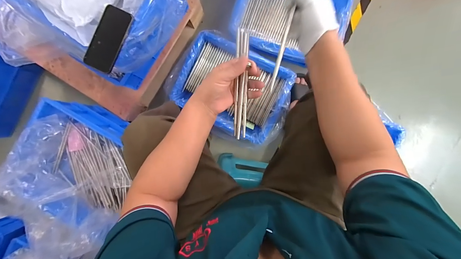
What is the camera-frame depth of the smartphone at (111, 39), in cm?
49.4
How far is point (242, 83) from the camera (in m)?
0.38
